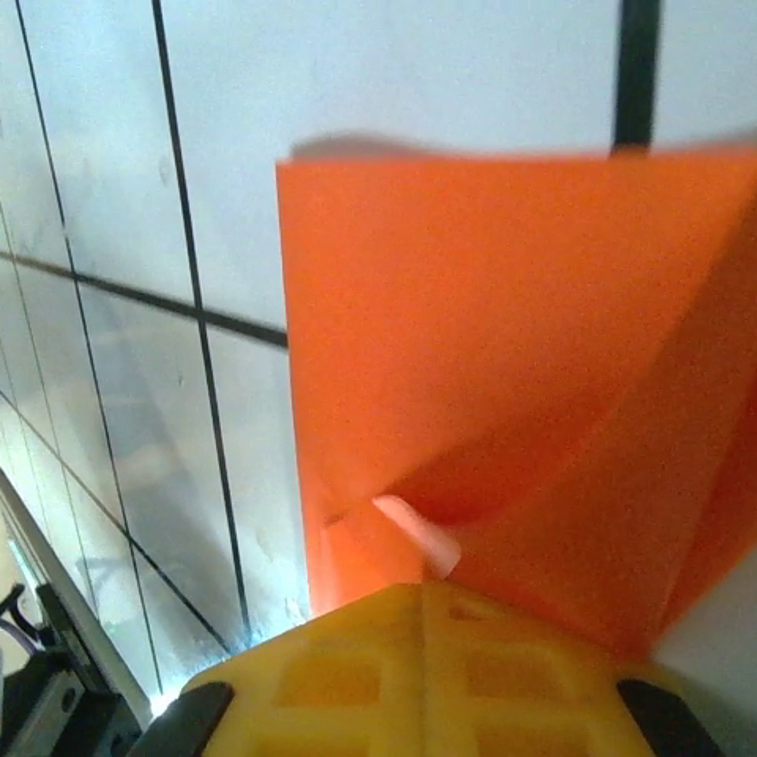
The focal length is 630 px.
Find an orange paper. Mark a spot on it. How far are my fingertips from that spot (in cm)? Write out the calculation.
Where the fingertips would meet: at (421, 615), depth ≈ 9.3 cm
Orange paper: at (603, 363), depth ≈ 6.3 cm
Forward = object depth - fingertip depth = 6.3 - 9.3 = -3.0 cm
Right of the fingertips ≈ 1.8 cm
Down from the fingertips ≈ -3.7 cm
Distance = √(forward² + right² + down²) = √((-3.0)² + 1.8² + (-3.7)²) = 5.1 cm
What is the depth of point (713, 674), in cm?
6.2
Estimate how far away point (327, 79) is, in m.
0.085
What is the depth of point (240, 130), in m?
0.105
